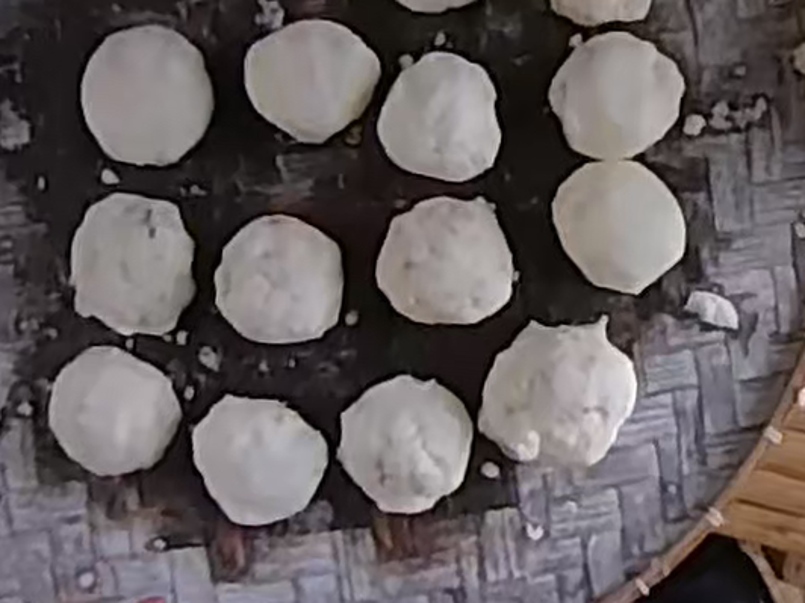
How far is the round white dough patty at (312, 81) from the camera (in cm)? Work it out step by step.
Edges: (243, 76), (381, 76)
Physical size: about 8.5 cm
Apparent size = 381 - 243 = 138 px
Focal length: about 1090 px
Distance = focal length * physical size / apparent size = 1090 * 8.5 / 138 = 67.1 cm
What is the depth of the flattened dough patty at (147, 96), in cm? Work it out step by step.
Edges: (148, 25), (149, 169)
Physical size: about 9.1 cm
Apparent size = sqrt((149 - 148)^2 + (169 - 25)^2) = 144 px
Distance = focal length * physical size / apparent size = 1090 * 9.1 / 144 = 68.9 cm
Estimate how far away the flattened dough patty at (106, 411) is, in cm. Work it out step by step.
Edges: (47, 411), (181, 411)
Physical size: about 8.5 cm
Apparent size = 181 - 47 = 134 px
Distance = focal length * physical size / apparent size = 1090 * 8.5 / 134 = 69.1 cm
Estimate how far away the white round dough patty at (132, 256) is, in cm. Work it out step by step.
Edges: (131, 194), (131, 337)
Physical size: about 9.0 cm
Apparent size = 337 - 194 = 143 px
Distance = focal length * physical size / apparent size = 1090 * 9.0 / 143 = 68.6 cm
